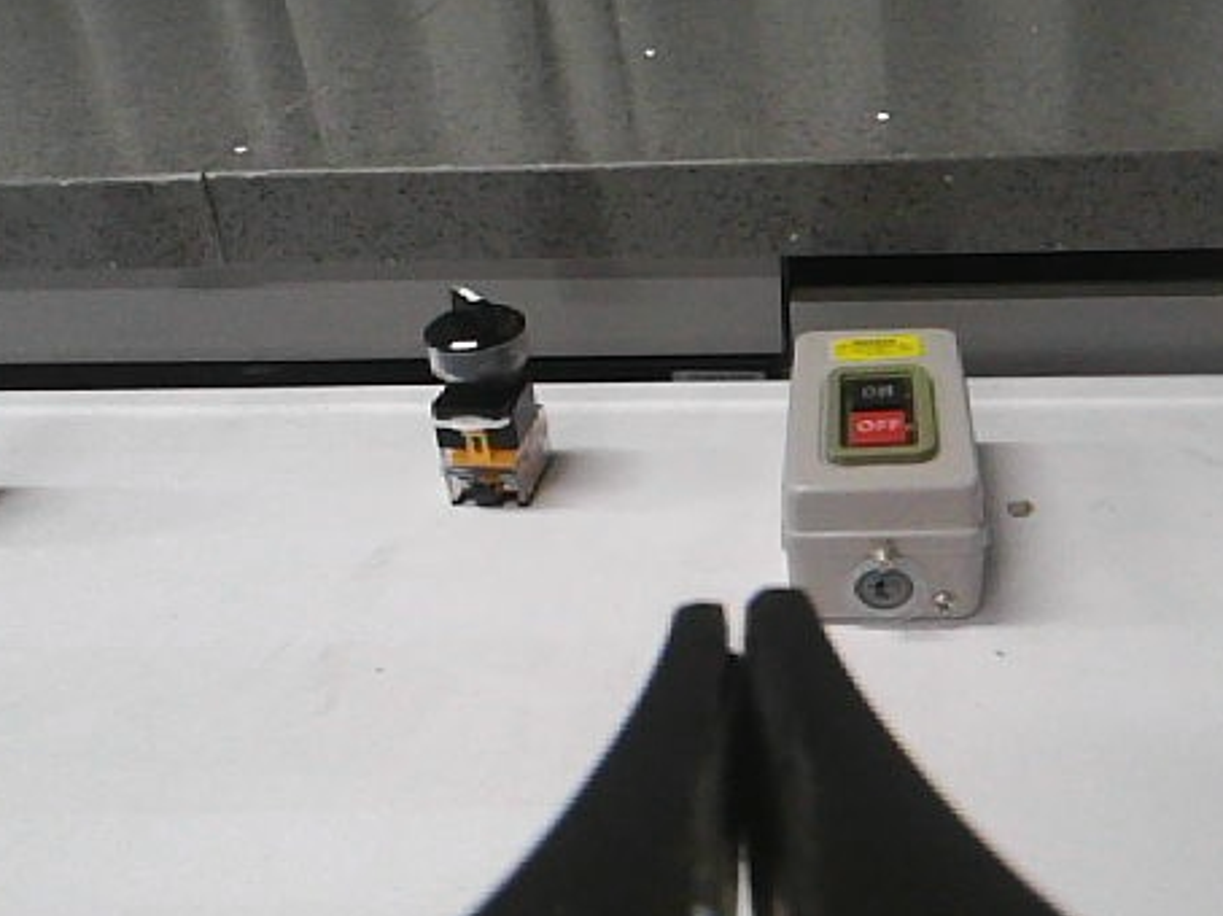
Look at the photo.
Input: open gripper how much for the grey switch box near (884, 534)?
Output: 55mm
